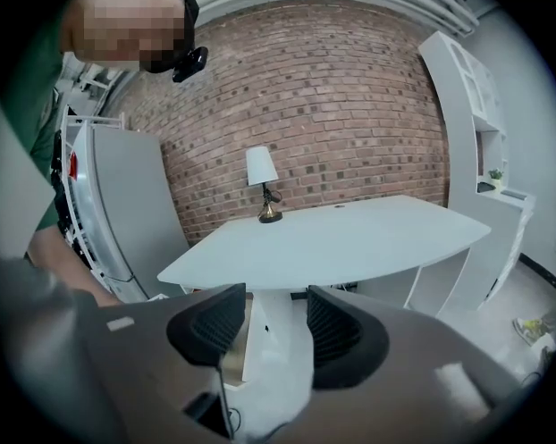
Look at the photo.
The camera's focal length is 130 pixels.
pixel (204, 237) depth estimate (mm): 989
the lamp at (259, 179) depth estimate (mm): 610
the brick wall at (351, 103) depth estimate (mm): 579
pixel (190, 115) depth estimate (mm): 682
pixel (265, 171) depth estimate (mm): 609
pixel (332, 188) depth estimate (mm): 770
